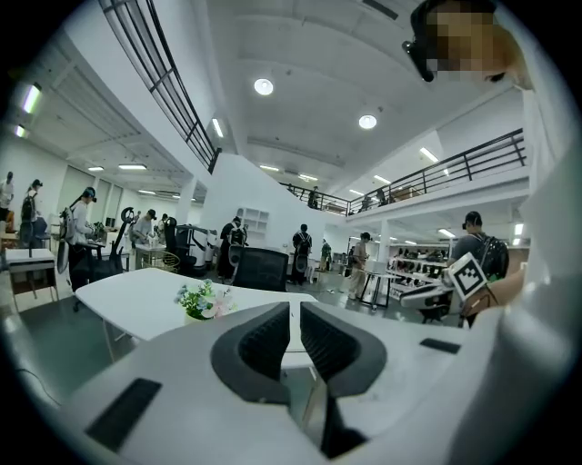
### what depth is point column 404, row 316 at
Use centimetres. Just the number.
207.6

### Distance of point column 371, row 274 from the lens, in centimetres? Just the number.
262.2

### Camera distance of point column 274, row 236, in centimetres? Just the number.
405.5

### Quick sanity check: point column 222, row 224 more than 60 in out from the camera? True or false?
True.

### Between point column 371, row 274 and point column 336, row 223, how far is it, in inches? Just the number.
142.2

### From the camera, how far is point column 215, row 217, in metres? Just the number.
3.777

